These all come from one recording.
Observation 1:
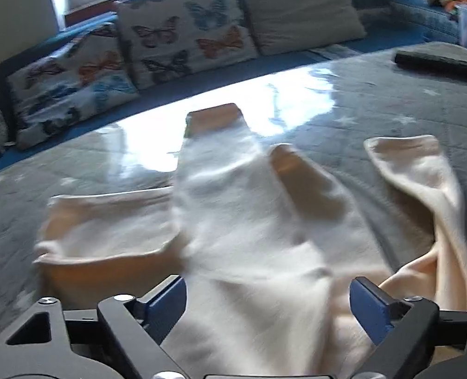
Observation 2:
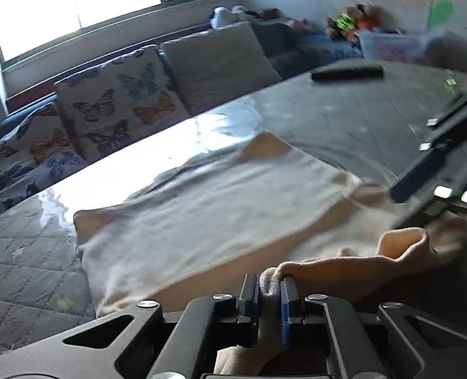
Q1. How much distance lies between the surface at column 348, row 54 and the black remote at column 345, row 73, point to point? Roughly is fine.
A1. Approximately 135 centimetres.

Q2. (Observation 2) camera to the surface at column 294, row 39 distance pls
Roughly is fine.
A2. Approximately 222 centimetres.

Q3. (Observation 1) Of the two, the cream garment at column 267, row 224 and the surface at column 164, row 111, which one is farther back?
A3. The surface at column 164, row 111.

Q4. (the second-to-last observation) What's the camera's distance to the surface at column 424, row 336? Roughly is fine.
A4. Approximately 7 centimetres.

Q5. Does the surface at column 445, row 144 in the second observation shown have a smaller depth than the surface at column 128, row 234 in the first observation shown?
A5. Yes.

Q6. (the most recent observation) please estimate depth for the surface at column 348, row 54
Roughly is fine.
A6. Approximately 185 centimetres.

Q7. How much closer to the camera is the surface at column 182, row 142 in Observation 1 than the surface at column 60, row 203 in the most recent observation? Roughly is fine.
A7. 8 centimetres.

